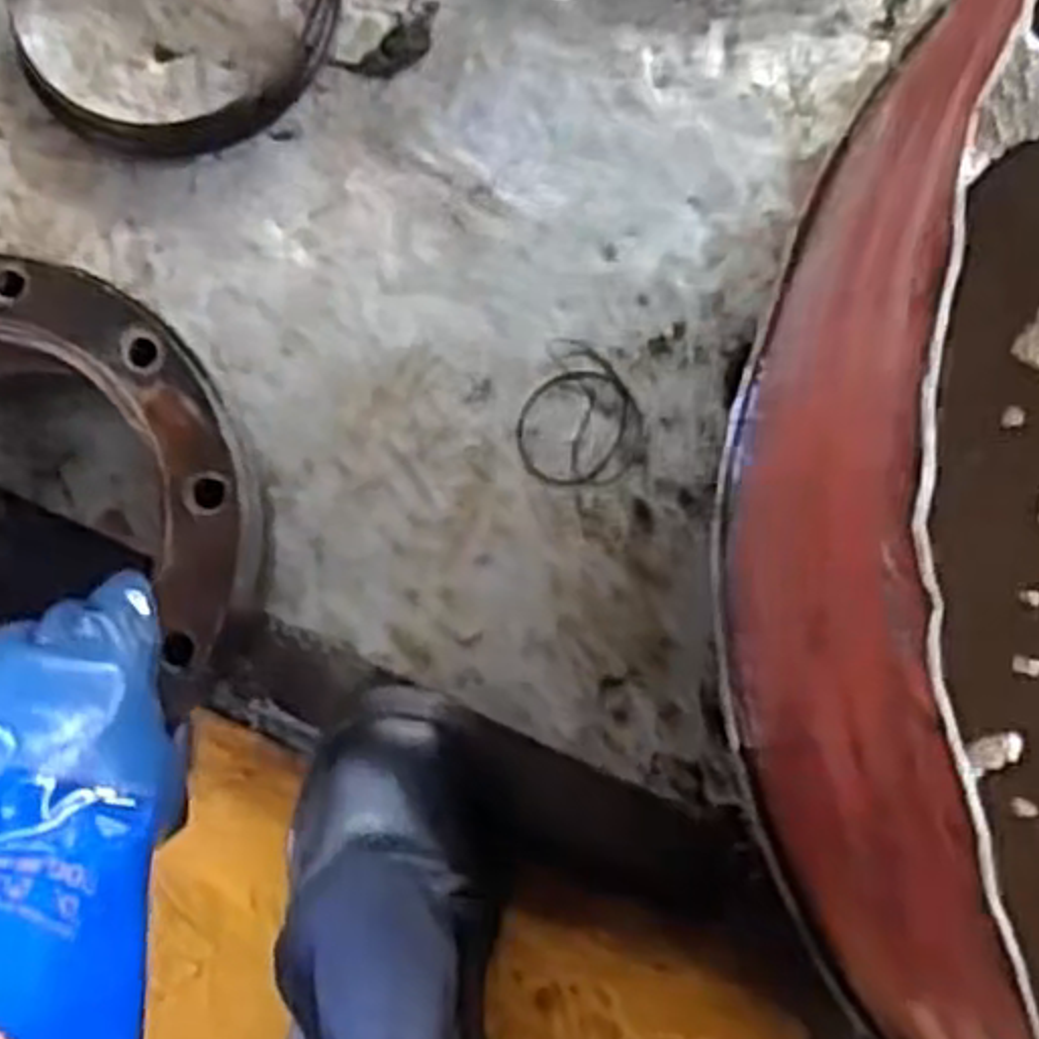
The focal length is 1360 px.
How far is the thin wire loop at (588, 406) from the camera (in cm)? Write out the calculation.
Edge pixels: (577, 341), (577, 489)
True span ≈ 7.2 cm
Span in pixels = 489 − 341 = 148 px
Distance from the camera = focal length × true span ÷ span in pixels = 1360 × 7.2 ÷ 148 = 66.2 cm
